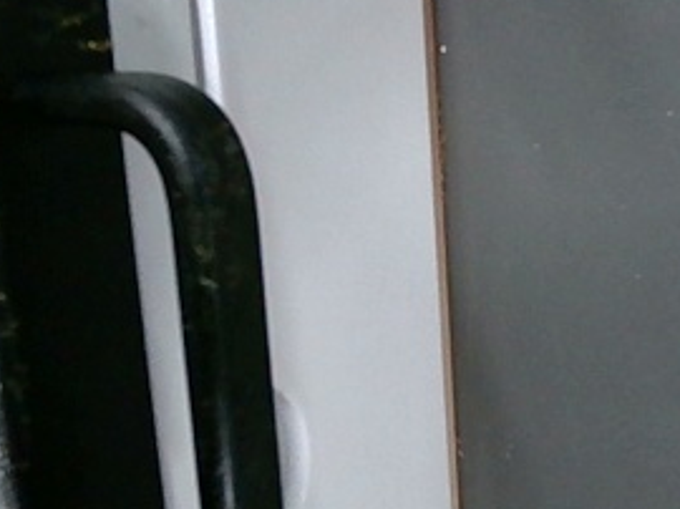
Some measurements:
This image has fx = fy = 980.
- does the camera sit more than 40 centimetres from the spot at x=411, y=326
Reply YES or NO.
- NO.
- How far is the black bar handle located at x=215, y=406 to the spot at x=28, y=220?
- 3.9 centimetres.
